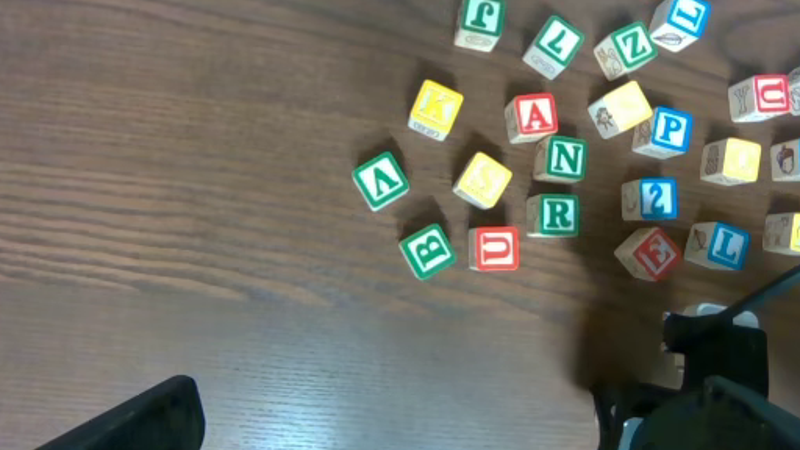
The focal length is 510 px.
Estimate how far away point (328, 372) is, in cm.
37.1
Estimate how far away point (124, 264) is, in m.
0.354
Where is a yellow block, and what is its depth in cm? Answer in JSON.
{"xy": [797, 233], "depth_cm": 39.5}
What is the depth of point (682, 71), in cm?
41.9
